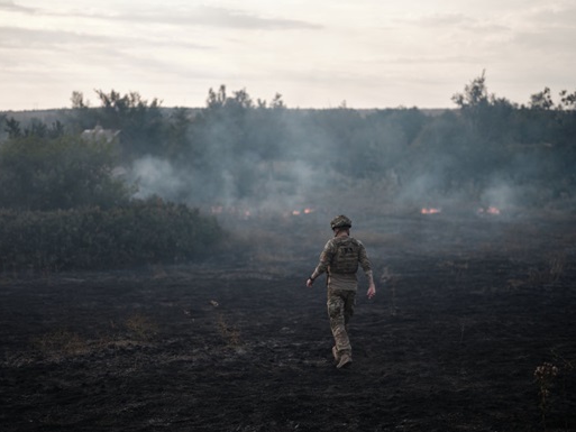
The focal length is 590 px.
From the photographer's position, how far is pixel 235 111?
40877mm

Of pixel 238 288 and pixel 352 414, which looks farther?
pixel 238 288

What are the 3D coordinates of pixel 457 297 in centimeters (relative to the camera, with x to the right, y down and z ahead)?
(376, 182, 1313)

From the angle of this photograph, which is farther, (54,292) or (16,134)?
(16,134)

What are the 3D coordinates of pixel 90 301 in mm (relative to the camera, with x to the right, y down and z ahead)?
(-4381, 1892, 12961)

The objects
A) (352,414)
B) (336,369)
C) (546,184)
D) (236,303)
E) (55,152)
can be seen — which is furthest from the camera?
(546,184)

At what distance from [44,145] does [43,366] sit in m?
15.0

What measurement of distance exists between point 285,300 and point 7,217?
10.0 metres

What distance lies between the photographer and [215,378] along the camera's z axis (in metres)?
7.96

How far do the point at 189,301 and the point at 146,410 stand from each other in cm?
638

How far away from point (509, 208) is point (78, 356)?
27.5 m

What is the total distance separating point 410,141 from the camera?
45868mm

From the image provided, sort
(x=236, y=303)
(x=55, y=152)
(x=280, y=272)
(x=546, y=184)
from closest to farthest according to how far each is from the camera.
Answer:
(x=236, y=303) < (x=280, y=272) < (x=55, y=152) < (x=546, y=184)

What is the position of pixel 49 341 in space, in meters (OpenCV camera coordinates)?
(-3.90, 2.06, 9.56)

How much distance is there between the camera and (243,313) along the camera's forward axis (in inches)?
469

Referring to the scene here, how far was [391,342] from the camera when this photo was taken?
9657 millimetres

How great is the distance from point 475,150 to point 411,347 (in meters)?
31.0

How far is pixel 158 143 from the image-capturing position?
109 feet

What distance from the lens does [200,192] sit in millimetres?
33165

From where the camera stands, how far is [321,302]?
13.1 meters

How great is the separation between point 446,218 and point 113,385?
23396 mm

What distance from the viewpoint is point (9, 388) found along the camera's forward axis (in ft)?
24.6

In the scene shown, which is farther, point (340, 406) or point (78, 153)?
point (78, 153)
